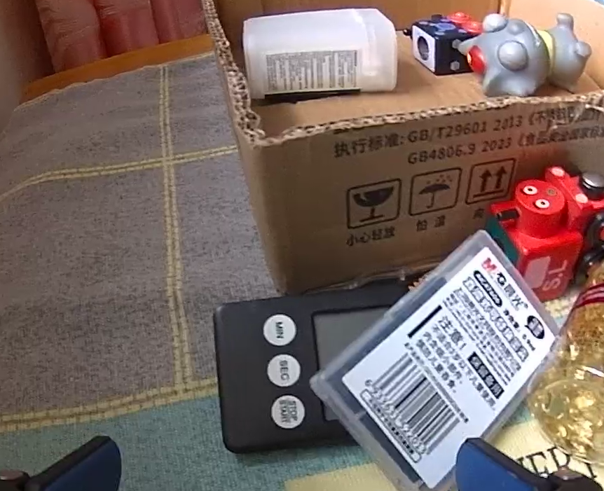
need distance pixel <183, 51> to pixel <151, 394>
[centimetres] 32 cm
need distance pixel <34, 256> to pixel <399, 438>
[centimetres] 19 cm
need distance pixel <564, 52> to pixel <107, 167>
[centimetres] 28 cm
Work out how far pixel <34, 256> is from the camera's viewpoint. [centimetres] 24 cm
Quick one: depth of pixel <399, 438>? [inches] 6 in
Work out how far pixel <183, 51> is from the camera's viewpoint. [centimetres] 42 cm
